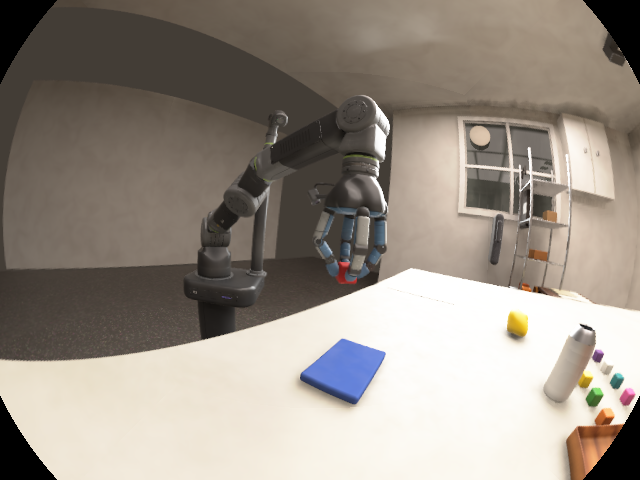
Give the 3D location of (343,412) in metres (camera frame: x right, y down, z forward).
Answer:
(0.032, 0.237, 0.227)

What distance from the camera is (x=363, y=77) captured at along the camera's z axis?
2.339 metres

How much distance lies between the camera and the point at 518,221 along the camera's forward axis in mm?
1823

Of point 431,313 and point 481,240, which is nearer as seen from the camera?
point 431,313

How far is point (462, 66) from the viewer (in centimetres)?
154.0

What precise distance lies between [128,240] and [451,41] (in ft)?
17.645

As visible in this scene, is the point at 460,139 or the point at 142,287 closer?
the point at 142,287

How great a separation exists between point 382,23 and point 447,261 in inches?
120.53

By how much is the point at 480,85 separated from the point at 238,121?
14.959 feet

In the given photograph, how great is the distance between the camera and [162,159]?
297.7 centimetres

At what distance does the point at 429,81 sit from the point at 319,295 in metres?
3.461

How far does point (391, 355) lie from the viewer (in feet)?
1.238

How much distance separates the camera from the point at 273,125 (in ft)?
2.656

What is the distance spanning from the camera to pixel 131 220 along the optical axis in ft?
8.922

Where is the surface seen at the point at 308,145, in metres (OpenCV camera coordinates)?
(-0.020, -0.166, 0.351)

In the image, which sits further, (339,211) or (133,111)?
(133,111)

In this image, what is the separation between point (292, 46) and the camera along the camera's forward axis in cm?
180.6

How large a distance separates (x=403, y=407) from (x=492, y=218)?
9.933 ft

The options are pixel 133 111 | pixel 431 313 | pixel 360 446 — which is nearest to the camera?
pixel 360 446

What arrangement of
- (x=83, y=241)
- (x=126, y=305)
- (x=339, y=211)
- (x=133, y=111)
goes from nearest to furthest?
(x=339, y=211) → (x=126, y=305) → (x=83, y=241) → (x=133, y=111)

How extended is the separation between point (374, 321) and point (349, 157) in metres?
0.429

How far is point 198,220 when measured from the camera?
3774 millimetres

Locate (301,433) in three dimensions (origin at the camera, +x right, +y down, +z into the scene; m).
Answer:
(-0.022, 0.235, 0.185)
